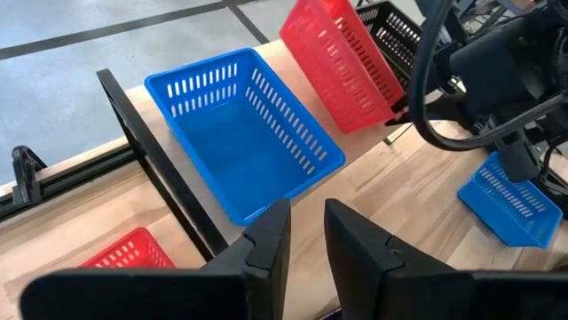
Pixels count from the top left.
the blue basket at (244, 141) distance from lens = 0.303 m
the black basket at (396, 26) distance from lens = 0.423 m
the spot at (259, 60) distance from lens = 0.291 m
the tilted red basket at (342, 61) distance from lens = 0.296 m
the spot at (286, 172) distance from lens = 0.297 m
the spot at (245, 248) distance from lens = 0.067 m
